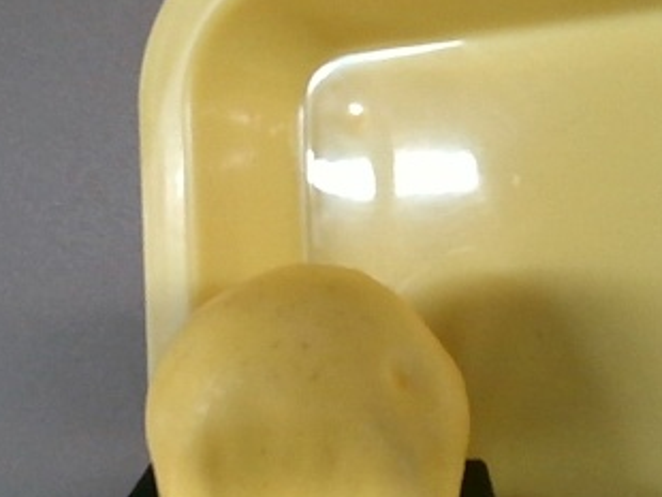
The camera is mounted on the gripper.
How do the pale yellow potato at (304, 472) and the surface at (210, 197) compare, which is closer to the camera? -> The pale yellow potato at (304, 472).
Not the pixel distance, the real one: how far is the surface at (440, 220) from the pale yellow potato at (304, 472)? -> 7.5 centimetres.
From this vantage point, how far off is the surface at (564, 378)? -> 17.1 centimetres.
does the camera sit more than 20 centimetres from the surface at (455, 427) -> Nope.
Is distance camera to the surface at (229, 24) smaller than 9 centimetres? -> Nope.
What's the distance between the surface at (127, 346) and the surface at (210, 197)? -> 6.4 centimetres.
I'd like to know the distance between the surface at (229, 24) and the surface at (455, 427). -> 9.8 centimetres.
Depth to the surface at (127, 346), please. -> 23.0 centimetres.
